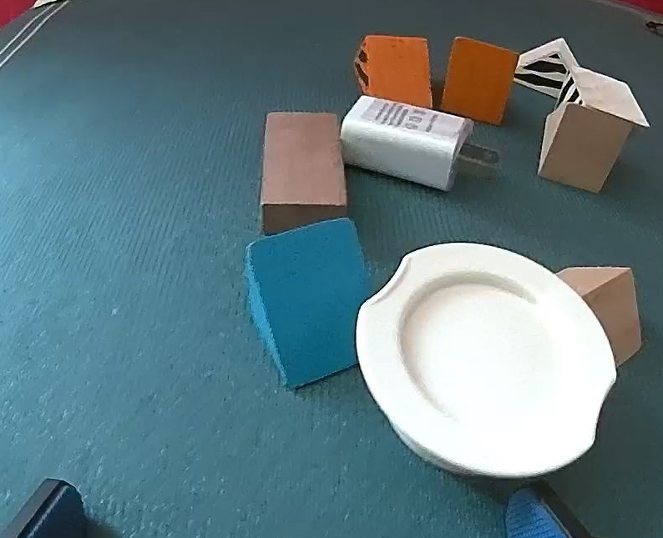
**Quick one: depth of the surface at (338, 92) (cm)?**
~24.0 cm

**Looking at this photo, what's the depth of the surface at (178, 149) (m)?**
~0.201 m

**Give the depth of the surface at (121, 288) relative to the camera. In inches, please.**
~5.8 in

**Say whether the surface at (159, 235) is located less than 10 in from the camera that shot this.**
yes

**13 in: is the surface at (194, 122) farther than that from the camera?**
no

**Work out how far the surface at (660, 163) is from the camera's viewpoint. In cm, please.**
~22.9 cm

